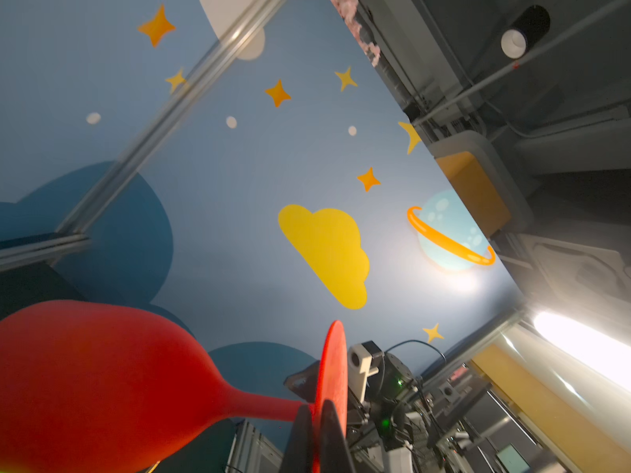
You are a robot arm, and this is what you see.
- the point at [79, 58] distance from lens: 408 mm
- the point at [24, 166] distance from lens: 464 mm
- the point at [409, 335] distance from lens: 810 mm
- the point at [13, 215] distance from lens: 526 mm
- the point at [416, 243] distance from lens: 762 mm
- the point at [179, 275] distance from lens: 744 mm
